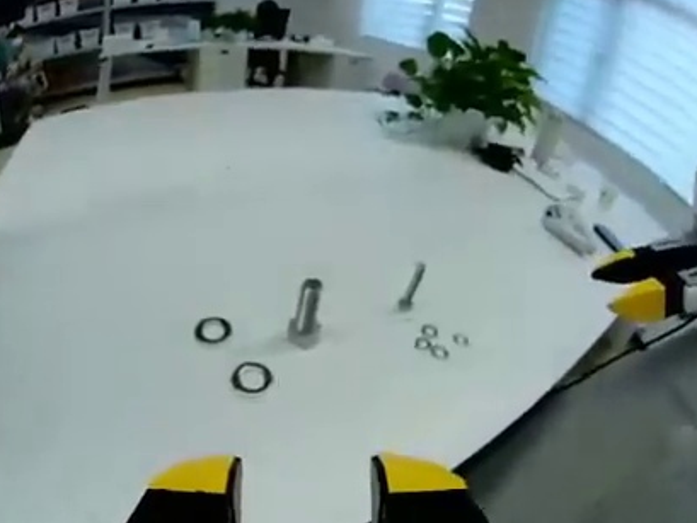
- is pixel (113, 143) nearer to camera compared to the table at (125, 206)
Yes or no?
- no
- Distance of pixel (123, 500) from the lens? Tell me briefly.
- It's roughly 18.3 cm from the lens.
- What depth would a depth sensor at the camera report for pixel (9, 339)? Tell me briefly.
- I'd say 24.5 cm.
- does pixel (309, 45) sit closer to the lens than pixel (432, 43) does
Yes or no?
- no
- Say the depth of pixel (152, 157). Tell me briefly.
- Close to 60.0 cm.
